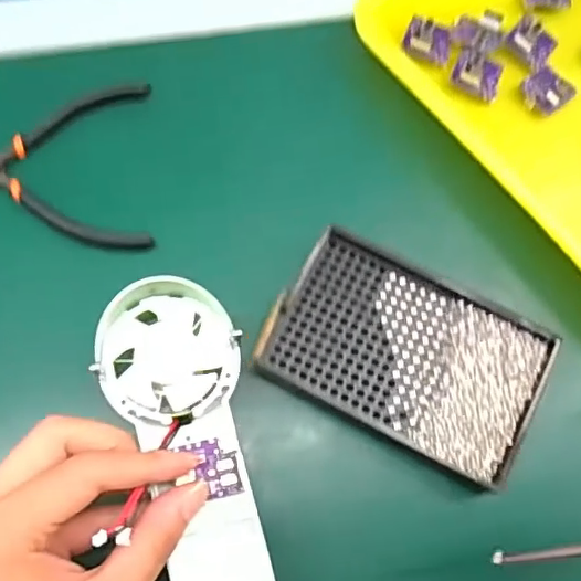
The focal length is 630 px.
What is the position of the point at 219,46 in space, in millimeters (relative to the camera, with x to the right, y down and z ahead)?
(-43, -144, 381)

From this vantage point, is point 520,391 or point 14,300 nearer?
point 520,391

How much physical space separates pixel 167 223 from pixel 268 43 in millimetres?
123

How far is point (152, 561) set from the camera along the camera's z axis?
0.776 feet

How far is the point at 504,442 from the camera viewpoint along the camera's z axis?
32.5cm

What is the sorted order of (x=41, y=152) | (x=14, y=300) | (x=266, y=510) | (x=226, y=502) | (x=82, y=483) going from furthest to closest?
(x=14, y=300) > (x=41, y=152) > (x=266, y=510) > (x=226, y=502) > (x=82, y=483)

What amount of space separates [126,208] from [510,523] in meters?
0.27

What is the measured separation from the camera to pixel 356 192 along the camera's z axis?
38.5 cm

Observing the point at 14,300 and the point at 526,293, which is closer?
the point at 526,293

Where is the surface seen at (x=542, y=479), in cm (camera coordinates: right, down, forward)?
(13.1, 9.9, 33.7)

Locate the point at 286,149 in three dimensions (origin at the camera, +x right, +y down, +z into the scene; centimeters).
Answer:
(-0.3, -8.4, 38.3)

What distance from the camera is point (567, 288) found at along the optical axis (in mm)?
359

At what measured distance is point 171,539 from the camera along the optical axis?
0.805 feet

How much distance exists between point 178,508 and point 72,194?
19.6cm

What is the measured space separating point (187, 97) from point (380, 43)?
0.12 meters

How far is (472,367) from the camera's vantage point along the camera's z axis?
1.102 feet

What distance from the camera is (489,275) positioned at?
37.9cm

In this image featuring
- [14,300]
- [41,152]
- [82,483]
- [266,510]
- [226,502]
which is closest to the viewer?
[82,483]

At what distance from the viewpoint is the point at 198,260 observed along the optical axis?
37.3cm

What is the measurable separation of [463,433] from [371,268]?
98mm

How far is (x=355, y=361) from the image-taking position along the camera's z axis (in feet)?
1.09

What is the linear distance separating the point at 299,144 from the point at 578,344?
19.3cm
